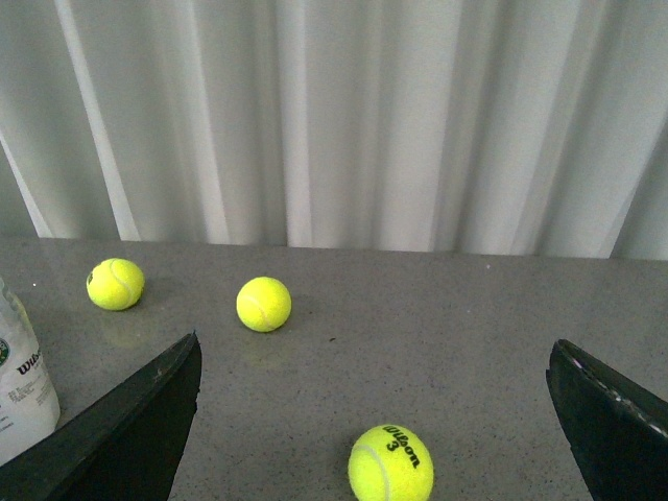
Input: Sideways adjustment for the tennis ball @ <390, 469>? (Unit: centimetres)
Output: 3.4 to the right
Input: how far ahead of the gripper tips is the tennis ball @ <390, 469> along its axis
(Unit: centimetres) Digits only.
Output: 11.1
Input: How far is the tennis ball @ <390, 469> displaced vertically from the end effector's aim, in the end effector frame? (Unit: centimetres)
Output: 22.2 down
